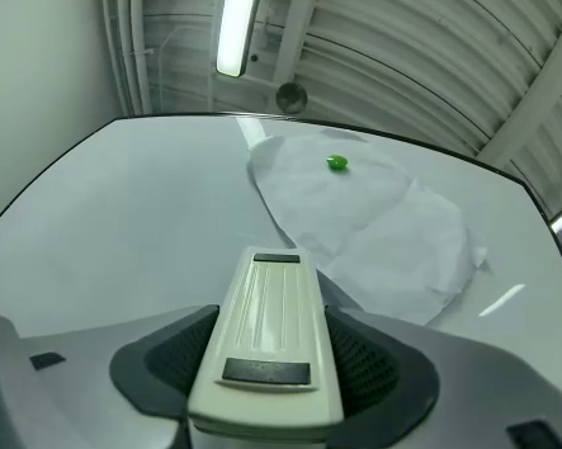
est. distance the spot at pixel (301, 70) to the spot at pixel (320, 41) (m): 0.253
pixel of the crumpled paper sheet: (371, 220)
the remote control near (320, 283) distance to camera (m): Not in this picture.
